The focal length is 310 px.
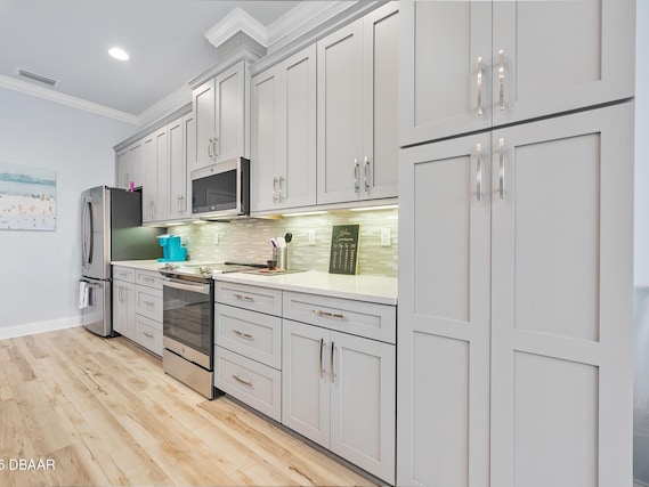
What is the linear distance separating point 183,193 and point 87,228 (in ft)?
4.92

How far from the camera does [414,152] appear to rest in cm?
126

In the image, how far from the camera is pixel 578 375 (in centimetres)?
94

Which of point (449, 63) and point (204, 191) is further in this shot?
point (204, 191)

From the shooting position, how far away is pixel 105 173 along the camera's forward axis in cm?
415

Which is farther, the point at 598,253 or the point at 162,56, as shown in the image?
the point at 162,56

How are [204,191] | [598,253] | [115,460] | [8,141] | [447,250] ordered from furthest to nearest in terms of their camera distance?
[8,141]
[204,191]
[115,460]
[447,250]
[598,253]

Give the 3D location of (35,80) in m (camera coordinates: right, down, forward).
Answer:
(-3.13, -1.77, 3.39)

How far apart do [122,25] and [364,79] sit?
2169 mm

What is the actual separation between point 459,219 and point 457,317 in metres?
0.37

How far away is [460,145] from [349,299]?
0.79 m

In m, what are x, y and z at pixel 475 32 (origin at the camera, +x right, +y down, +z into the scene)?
(0.55, -0.77, 1.12)

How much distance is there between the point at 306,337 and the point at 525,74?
1.43 meters

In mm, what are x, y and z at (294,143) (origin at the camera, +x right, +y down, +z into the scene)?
(-204, -694, 2141)

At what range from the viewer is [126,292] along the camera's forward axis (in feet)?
10.8

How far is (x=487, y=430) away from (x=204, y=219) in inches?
106

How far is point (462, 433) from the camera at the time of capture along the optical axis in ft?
3.77

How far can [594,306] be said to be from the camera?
3.02ft

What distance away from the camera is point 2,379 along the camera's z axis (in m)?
2.47

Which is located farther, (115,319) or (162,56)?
(115,319)

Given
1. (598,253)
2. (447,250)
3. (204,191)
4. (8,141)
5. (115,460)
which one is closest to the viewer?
(598,253)

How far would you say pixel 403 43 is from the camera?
1304 millimetres

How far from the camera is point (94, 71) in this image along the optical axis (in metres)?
3.20
